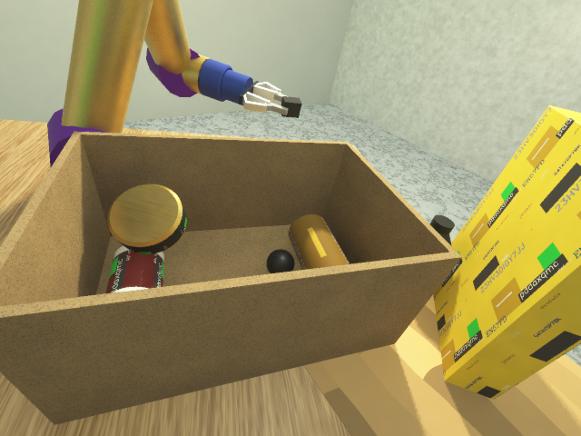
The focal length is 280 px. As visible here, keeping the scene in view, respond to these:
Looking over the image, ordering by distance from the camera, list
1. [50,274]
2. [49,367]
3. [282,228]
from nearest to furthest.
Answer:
[49,367] < [50,274] < [282,228]

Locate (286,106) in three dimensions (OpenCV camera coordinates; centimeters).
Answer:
(-0.8, -22.0, 56.3)

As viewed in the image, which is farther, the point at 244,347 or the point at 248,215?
the point at 248,215

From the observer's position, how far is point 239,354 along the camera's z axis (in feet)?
0.913

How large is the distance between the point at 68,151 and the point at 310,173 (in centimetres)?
32.2

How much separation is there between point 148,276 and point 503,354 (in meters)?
0.402

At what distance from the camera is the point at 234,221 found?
0.497 m

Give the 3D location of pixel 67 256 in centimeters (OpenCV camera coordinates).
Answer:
(-22.7, 3.9, 29.0)

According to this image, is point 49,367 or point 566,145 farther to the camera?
point 566,145

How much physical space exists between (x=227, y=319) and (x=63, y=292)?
0.174 m

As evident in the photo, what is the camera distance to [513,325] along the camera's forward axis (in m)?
0.277

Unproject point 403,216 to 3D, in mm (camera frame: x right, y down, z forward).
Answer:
(137, -2, 346)

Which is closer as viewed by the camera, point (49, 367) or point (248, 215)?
point (49, 367)

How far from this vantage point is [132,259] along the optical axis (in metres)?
0.344

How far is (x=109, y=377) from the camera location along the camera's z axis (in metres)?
0.238

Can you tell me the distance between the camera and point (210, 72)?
554 mm

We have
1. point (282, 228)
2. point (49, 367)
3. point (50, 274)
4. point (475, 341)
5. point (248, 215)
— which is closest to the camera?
point (49, 367)

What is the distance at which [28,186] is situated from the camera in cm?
50.7

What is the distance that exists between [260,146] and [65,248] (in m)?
0.263

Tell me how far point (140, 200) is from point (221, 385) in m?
0.234

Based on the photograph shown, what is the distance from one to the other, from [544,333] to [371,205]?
0.224 m

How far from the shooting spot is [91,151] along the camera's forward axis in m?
0.358

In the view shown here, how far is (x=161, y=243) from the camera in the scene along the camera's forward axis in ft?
1.106
